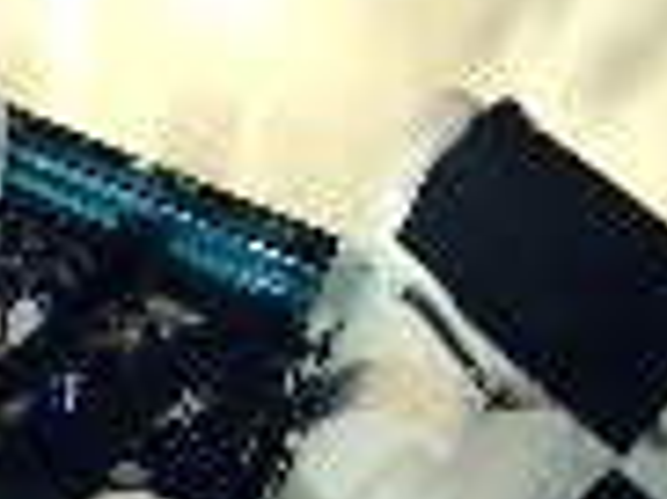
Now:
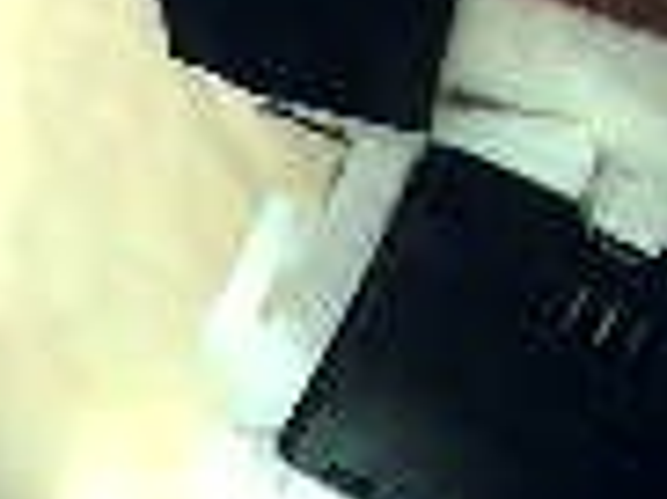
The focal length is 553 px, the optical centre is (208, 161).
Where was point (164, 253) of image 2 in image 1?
out of view
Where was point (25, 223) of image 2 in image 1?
out of view
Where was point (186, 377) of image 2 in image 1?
out of view
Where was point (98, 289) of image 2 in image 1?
out of view
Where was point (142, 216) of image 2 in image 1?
out of view
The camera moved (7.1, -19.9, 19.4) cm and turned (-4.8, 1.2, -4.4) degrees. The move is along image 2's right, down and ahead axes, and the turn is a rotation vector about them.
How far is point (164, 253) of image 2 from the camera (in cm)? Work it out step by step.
Same point in image 1: out of view, so can't triangulate
Estimated depth ≈ 7.9 cm
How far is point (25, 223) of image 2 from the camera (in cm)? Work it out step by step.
Same point in image 1: out of view, so can't triangulate
Estimated depth ≈ 9.0 cm
